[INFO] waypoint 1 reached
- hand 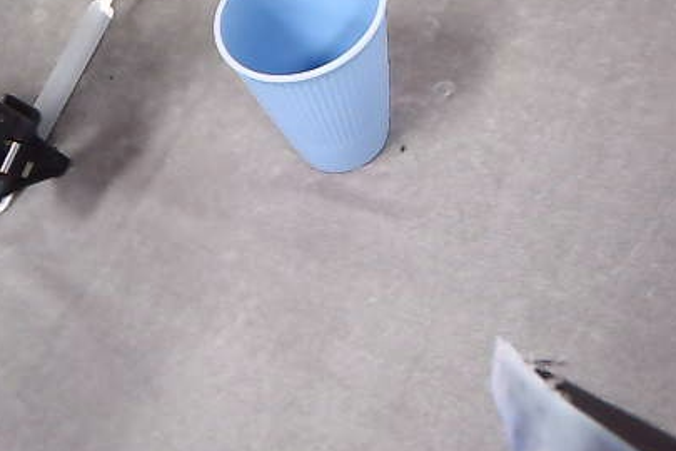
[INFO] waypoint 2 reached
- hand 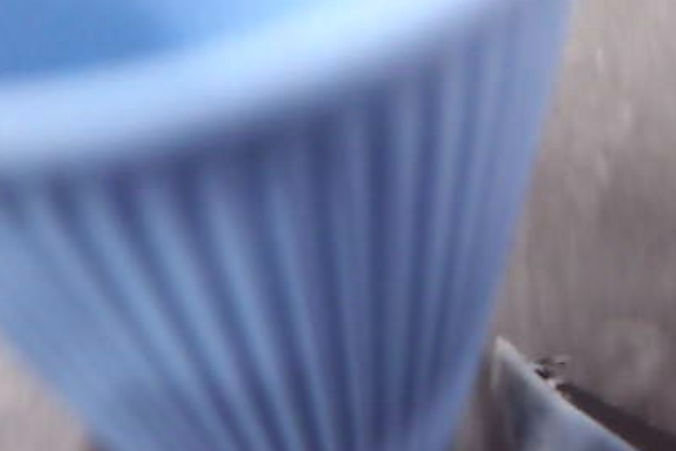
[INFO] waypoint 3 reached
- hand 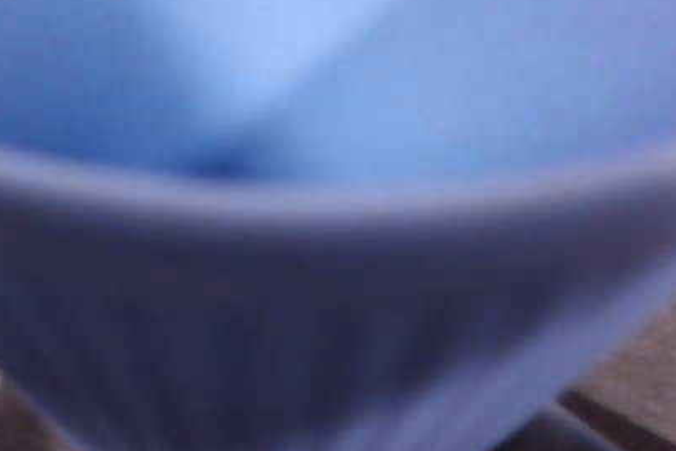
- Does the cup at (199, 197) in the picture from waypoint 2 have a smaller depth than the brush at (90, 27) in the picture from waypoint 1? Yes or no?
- yes
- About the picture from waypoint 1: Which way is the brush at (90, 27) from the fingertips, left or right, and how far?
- 10.6 cm left
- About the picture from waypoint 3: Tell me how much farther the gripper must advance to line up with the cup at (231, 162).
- 2.7 cm
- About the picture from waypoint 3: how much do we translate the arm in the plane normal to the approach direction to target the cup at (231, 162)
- 0.2 cm left, 3.1 cm up
